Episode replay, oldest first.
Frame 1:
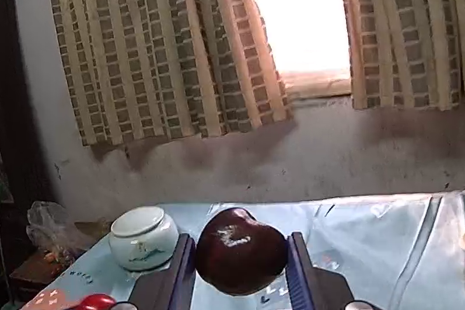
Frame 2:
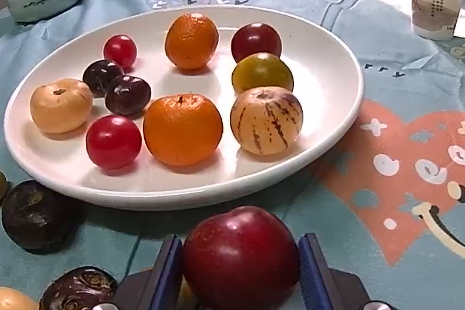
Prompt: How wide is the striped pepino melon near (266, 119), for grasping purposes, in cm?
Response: 3.9

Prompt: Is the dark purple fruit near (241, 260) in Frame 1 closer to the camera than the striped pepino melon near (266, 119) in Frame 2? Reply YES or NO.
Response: YES

